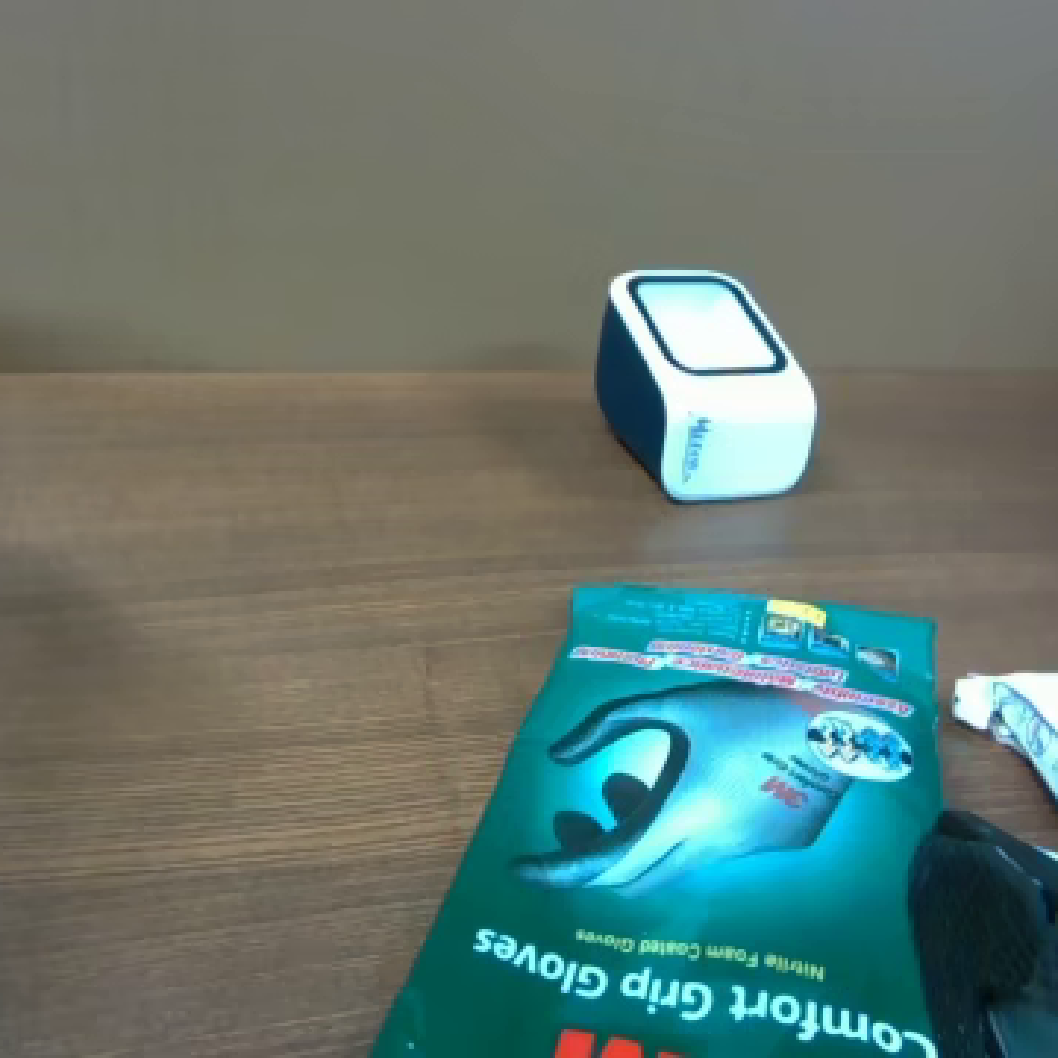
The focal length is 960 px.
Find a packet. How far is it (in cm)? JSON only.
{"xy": [677, 906], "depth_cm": 25.9}
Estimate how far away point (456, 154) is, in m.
0.55
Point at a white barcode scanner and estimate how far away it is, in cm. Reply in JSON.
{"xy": [703, 386], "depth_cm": 47.9}
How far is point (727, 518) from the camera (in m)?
0.49
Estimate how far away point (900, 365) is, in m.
0.69
